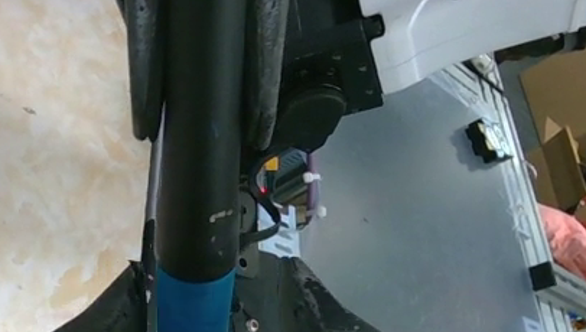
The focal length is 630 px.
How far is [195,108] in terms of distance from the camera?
10.7 centimetres

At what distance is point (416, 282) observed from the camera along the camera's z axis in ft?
1.866

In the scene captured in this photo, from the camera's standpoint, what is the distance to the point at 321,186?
0.526 metres

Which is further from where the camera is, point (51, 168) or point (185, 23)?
point (51, 168)

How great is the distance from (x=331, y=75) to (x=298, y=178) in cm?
17.0

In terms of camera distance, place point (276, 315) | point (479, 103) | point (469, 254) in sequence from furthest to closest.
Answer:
point (479, 103) → point (469, 254) → point (276, 315)

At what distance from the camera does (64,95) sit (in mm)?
373

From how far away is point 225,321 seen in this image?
0.129m

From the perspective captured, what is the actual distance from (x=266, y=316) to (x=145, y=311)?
28.8cm

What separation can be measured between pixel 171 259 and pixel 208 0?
0.160 feet

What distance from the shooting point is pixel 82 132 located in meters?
0.372

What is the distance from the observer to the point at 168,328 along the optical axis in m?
0.125

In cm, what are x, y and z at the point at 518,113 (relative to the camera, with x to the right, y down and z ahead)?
(128.4, -29.9, 379.1)

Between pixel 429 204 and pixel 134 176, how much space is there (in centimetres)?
35.4

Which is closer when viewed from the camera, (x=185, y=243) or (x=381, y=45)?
(x=185, y=243)

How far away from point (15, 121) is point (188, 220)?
0.874ft

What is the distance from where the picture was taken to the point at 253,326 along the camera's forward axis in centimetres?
39.7

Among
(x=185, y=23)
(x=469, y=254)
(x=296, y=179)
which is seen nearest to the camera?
(x=185, y=23)

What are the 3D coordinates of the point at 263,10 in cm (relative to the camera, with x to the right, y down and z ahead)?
(-0.5, -2.6, 10.8)

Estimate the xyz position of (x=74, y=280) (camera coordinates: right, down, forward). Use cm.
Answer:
(-11.8, 6.2, 32.3)

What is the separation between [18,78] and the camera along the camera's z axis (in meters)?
0.353

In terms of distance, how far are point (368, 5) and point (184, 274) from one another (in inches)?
10.07

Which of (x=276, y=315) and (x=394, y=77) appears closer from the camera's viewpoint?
(x=394, y=77)
